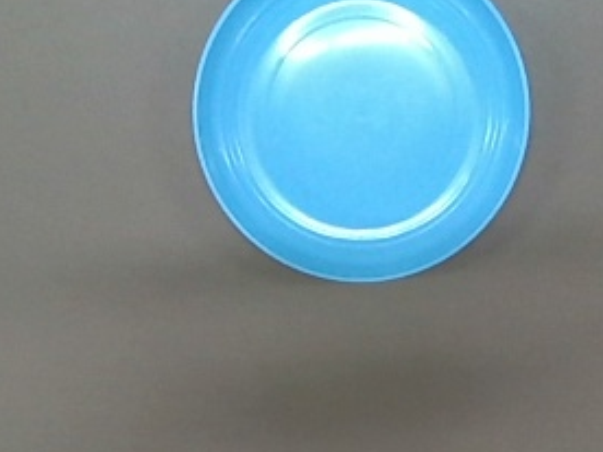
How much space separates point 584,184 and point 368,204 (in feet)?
0.443

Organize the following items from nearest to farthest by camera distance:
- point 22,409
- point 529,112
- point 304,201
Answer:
point 529,112 → point 304,201 → point 22,409

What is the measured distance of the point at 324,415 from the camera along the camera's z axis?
55.9 cm

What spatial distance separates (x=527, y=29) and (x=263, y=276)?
221 mm

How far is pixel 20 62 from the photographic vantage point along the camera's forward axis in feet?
1.750

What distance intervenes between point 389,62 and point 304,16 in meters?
0.057

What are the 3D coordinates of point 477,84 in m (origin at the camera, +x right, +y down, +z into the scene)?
(0.105, -0.084, 0.509)

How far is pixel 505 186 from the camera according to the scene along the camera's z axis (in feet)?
1.659

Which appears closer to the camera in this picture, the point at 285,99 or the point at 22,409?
the point at 285,99

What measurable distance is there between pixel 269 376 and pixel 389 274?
110mm

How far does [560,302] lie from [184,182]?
0.825 feet

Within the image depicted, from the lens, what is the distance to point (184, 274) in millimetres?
550

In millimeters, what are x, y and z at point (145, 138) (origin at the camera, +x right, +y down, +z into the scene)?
(-97, -53, 537)

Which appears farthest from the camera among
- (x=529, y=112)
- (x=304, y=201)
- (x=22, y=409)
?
(x=22, y=409)

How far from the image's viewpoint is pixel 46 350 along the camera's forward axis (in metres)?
0.565

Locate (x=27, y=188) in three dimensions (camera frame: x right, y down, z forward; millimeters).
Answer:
(-173, -23, 547)

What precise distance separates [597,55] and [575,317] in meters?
0.163

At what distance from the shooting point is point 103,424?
571 mm

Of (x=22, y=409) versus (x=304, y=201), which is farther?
(x=22, y=409)

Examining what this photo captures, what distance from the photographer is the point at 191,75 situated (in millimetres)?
528

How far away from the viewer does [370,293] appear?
1.783ft

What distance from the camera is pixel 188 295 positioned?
55.2cm

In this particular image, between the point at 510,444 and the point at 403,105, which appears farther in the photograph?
the point at 510,444
